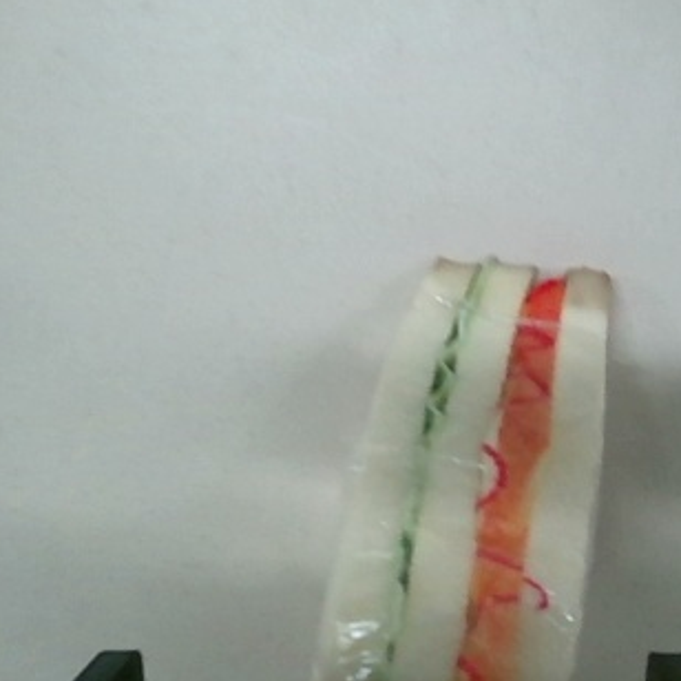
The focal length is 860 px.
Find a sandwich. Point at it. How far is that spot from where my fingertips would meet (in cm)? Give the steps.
Where the fingertips would meet: pixel (402, 666), depth ≈ 16.3 cm
Sandwich: pixel (456, 613), depth ≈ 16.3 cm
Forward = object depth - fingertip depth = 16.3 - 16.3 = 0.0 cm
Right of the fingertips ≈ 1.0 cm
Down from the fingertips ≈ -1.0 cm
Total distance = sqrt(forward^2 + right^2 + down^2) = sqrt(0.0^2 + 1.0^2 + (-1.0)^2) = 1.4 cm
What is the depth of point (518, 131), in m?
0.211
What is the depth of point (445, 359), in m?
0.190
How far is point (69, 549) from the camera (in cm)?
24.3
